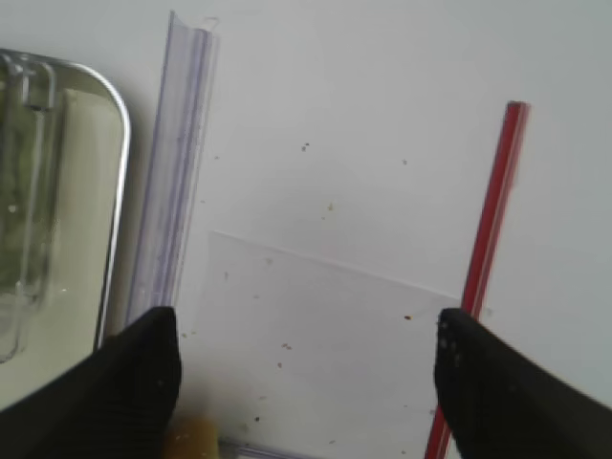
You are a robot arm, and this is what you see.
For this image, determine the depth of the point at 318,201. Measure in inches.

Around 9.8 in.

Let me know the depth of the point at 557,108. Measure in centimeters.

Around 24.1 cm.

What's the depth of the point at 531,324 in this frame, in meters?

Around 0.254 m.

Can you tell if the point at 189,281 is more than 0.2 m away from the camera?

Yep.

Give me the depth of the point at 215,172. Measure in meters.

Around 0.247 m.

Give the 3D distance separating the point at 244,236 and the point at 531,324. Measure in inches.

Around 6.4 in.

